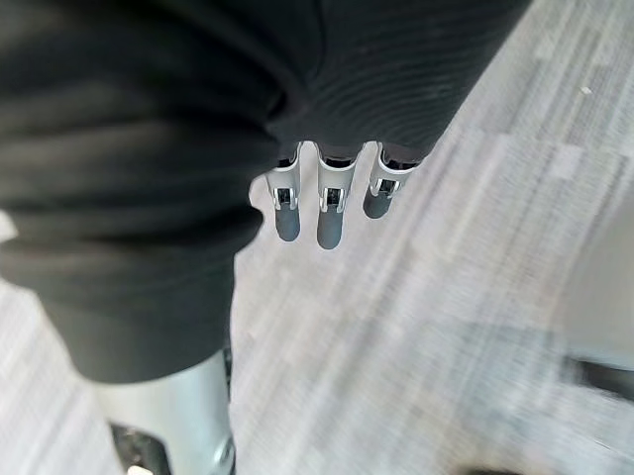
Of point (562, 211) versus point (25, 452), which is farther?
point (25, 452)

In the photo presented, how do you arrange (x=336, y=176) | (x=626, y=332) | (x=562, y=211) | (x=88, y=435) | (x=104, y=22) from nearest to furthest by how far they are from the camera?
(x=104, y=22), (x=336, y=176), (x=626, y=332), (x=562, y=211), (x=88, y=435)

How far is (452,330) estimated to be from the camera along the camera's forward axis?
0.51 meters

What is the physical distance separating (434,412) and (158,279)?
56.5 centimetres

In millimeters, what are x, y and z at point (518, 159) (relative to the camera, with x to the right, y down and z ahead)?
(387, -166, 548)

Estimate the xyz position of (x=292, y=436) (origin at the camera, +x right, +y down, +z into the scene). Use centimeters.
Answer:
(-3.0, 35.5, 56.4)

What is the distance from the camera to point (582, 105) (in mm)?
530

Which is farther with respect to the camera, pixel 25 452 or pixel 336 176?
pixel 25 452

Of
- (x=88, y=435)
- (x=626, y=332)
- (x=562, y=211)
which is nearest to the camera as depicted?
(x=626, y=332)

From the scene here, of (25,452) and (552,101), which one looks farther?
(25,452)

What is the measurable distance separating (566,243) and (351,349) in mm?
405

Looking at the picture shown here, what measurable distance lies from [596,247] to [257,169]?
2.047 feet

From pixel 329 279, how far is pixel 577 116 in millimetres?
544

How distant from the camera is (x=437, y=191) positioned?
587mm

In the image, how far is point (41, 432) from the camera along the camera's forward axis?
77.6 centimetres

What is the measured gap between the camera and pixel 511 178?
0.54m

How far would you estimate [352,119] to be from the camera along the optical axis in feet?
0.24

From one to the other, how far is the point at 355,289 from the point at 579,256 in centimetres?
36.9

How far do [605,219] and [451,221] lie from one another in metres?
0.23

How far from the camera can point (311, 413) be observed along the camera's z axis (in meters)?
0.56

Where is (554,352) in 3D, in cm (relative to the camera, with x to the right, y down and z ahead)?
(37.7, 15.9, 45.4)

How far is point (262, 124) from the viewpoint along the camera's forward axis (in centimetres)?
5.4

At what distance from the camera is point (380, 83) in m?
0.06
